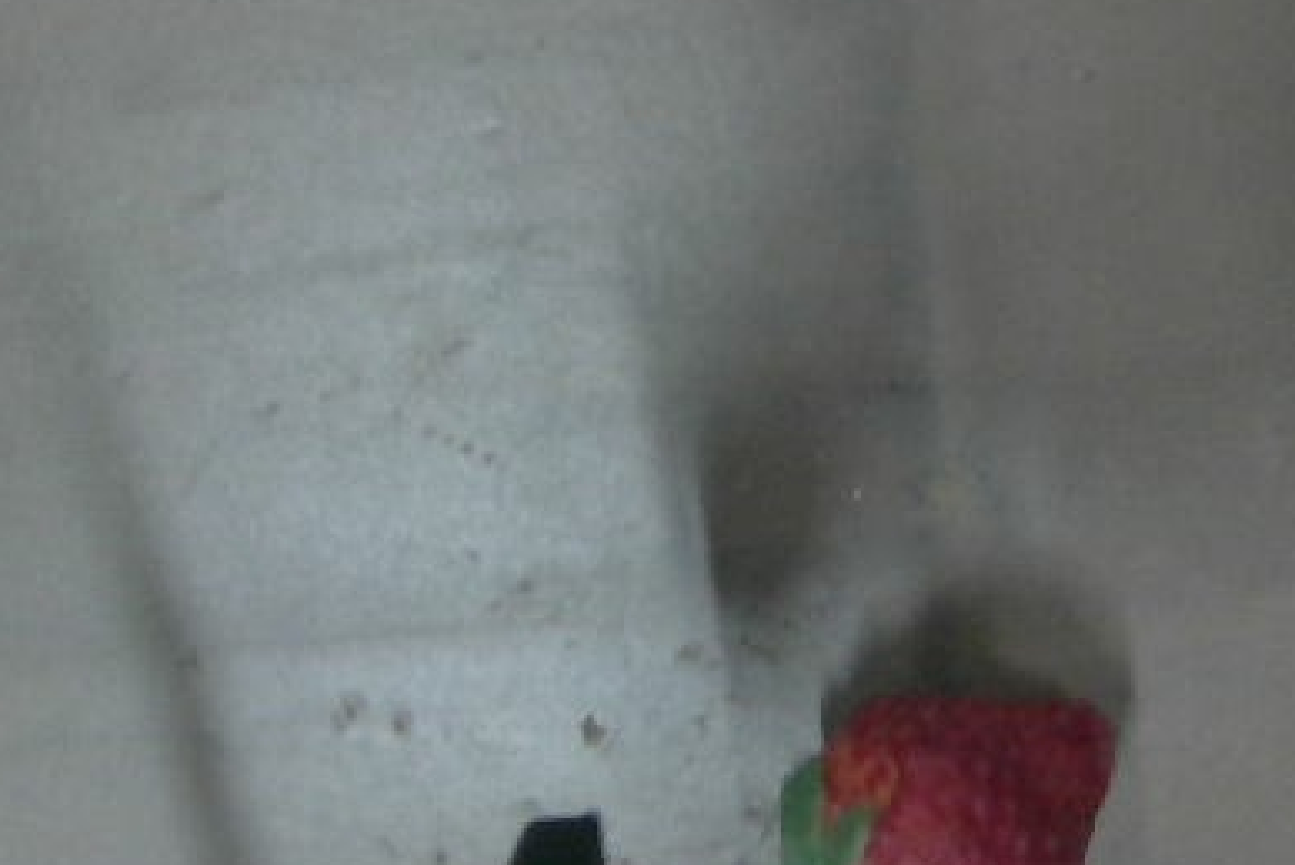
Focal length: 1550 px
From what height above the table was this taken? 158 millimeters.
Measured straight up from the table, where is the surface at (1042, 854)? 21 millimeters.
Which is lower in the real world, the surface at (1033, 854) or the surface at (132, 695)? The surface at (132, 695).
